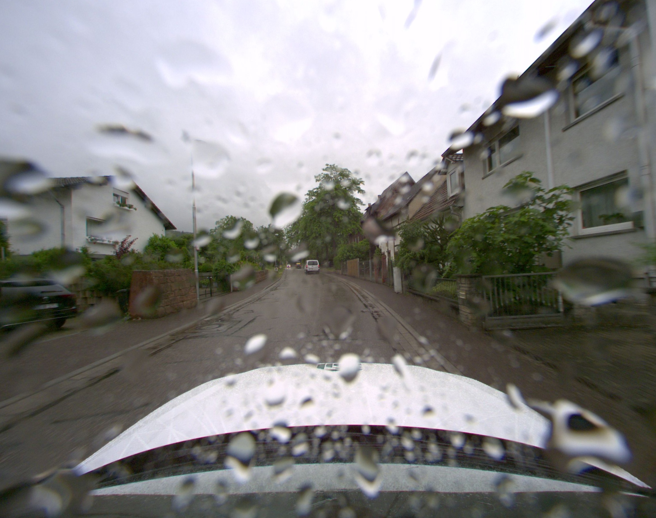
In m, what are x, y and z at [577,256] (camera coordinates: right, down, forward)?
(5.88, -0.05, 6.21)

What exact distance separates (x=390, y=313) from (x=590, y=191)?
561cm

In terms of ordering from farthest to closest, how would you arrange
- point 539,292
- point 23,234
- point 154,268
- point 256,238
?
1. point 256,238
2. point 23,234
3. point 154,268
4. point 539,292

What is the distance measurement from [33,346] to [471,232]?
9.08 metres

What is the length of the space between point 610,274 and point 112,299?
1453 cm

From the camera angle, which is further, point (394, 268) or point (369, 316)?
point (394, 268)

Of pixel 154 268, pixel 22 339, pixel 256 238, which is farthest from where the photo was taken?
pixel 256 238

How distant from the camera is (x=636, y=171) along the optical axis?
4907mm

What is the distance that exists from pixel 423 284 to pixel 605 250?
495cm

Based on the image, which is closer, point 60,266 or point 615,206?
point 615,206

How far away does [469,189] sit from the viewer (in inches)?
431

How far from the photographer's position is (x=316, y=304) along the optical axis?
9264 millimetres

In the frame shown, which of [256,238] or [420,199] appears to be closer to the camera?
[420,199]

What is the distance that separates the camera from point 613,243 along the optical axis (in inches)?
213

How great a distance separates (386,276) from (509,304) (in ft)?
34.0

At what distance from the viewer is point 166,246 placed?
21956 millimetres

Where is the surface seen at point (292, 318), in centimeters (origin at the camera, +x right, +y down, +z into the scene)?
(-93, 156, 715)

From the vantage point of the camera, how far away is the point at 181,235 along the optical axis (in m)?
28.1

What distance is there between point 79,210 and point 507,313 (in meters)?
21.6

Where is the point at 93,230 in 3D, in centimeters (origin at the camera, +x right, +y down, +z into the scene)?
(-1500, -178, 1779)

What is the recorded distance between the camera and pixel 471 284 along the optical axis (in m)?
5.28

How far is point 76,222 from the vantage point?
1610cm

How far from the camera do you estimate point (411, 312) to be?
7.21 m
